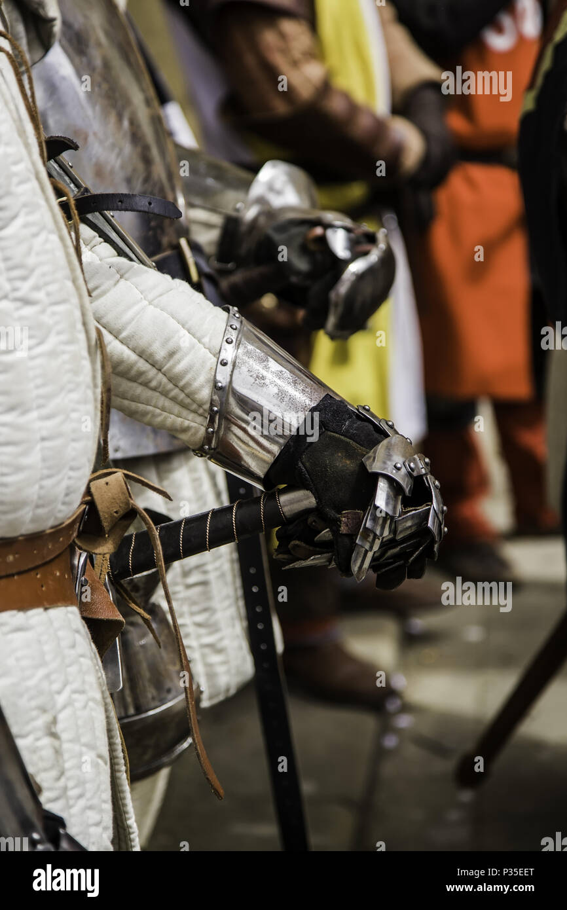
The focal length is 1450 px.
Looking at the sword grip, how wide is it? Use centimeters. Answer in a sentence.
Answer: It measures about 3.1 centimetres.
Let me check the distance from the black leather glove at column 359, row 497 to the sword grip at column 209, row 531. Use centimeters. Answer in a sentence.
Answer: That's roughly 12.7 centimetres.
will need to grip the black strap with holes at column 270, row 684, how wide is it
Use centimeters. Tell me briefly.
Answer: Around 2.8 centimetres, I'd say.
